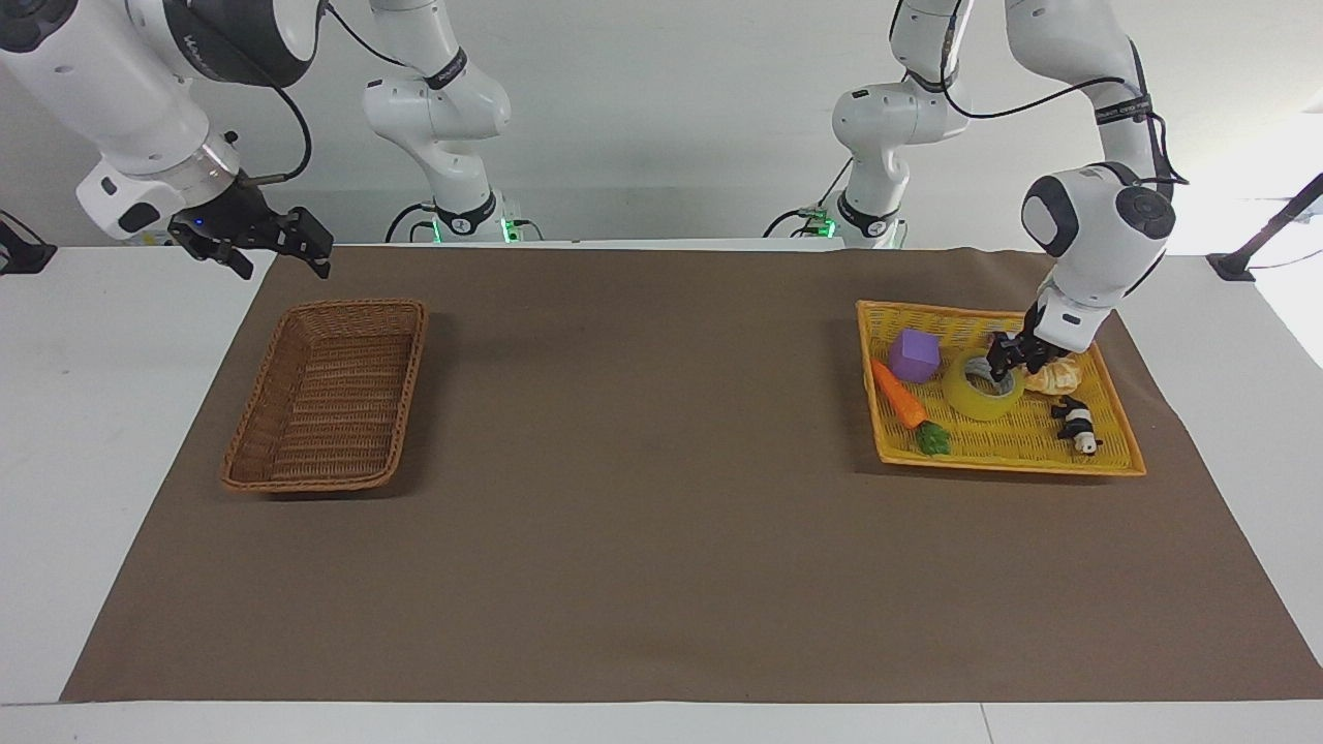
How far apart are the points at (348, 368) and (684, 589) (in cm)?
65.1
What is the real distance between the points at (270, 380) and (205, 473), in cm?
16.0
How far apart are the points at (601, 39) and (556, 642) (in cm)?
134.5
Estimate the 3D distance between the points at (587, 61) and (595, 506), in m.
1.152
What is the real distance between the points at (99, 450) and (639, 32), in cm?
133.7
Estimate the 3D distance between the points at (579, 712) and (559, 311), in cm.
65.2
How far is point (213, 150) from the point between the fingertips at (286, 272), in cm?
20.4
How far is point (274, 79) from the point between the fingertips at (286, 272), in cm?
27.1
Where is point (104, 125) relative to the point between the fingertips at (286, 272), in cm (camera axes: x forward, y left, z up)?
-26.1, -1.3, 7.3
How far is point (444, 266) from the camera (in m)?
1.213
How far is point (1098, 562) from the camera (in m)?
0.899
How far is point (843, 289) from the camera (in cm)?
119.2
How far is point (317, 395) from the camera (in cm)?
101.9
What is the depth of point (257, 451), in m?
0.934
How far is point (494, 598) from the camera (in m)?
0.855
